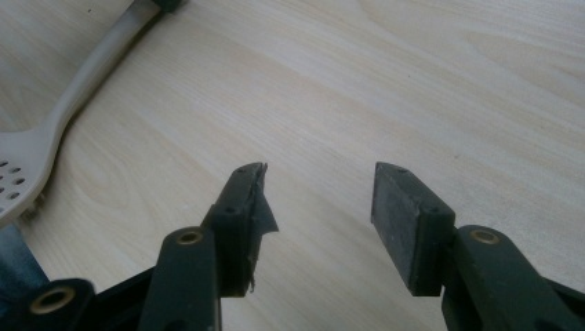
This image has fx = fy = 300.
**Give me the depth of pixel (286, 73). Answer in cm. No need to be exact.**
19 centimeters

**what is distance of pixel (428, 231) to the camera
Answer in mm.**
72 millimeters

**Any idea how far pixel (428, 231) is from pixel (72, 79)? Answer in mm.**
267 millimeters

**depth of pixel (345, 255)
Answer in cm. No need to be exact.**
15 centimeters

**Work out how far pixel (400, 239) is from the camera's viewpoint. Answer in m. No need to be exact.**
0.08 meters

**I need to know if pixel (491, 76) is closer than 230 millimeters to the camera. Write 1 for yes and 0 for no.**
1

